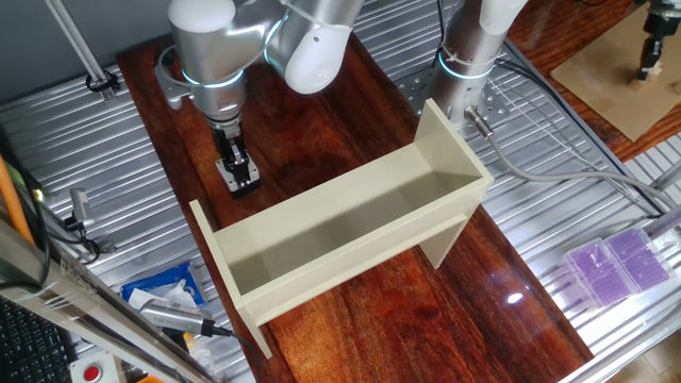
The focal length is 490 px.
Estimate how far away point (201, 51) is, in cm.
72.8
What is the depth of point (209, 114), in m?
0.847
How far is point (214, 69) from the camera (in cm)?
76.1
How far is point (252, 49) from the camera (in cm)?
75.6
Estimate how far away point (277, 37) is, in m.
0.734
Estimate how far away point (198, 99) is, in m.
0.824
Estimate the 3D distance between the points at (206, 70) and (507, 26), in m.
0.590
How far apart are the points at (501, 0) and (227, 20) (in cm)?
49.3
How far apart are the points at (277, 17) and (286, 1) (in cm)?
4.3
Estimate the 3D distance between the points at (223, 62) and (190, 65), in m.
0.051
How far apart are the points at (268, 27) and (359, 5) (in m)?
0.141
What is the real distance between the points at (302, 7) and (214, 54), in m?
0.152
